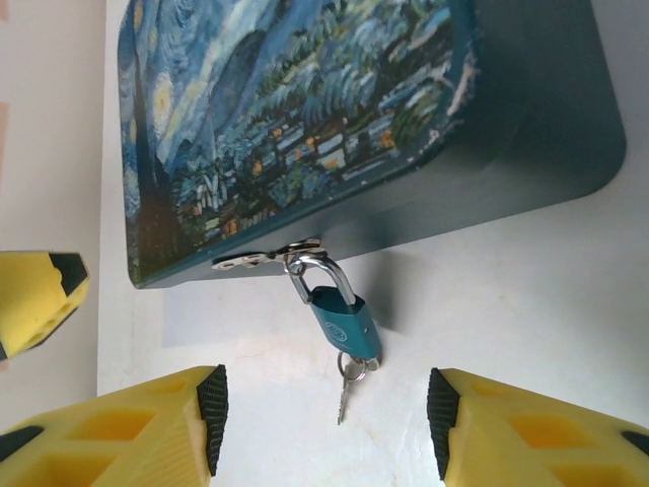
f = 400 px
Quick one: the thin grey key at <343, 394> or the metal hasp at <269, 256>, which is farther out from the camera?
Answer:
thin grey key
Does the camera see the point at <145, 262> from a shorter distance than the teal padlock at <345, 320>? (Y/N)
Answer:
N
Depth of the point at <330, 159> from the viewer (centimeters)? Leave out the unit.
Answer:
7.6
